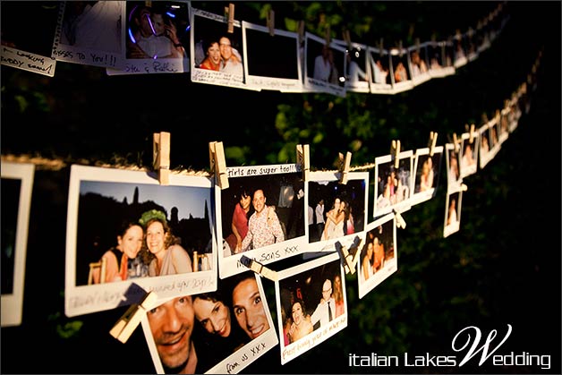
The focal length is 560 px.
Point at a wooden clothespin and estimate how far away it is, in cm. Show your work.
Position in the image: (132, 318)
Edge pixels: (114, 337), (155, 293)
Apparent span = sqrt((155 - 114)**2 + (337 - 293)**2) = 60 px
Real span ~ 3.9 cm
Depth = focal length * real span / apparent span = 560 * 3.9 / 60 = 36.4 cm
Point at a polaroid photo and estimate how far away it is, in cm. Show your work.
Position in the image: (136, 237)
Edge pixels: (66, 255), (211, 219)
Apparent span = sqrt((211 - 66)**2 + (255 - 219)**2) = 149 px
Real span ~ 9.7 cm
Depth = focal length * real span / apparent span = 560 * 9.7 / 149 = 36.5 cm
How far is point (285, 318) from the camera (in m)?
0.47
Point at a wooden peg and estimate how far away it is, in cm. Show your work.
Position in the image: (161, 156)
Edge pixels: (160, 132), (164, 184)
Apparent span = sqrt((164 - 160)**2 + (184 - 132)**2) = 52 px
Real span ~ 3.5 cm
Depth = focal length * real span / apparent span = 560 * 3.5 / 52 = 37.7 cm
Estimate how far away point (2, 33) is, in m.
0.40
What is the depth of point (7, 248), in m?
0.33
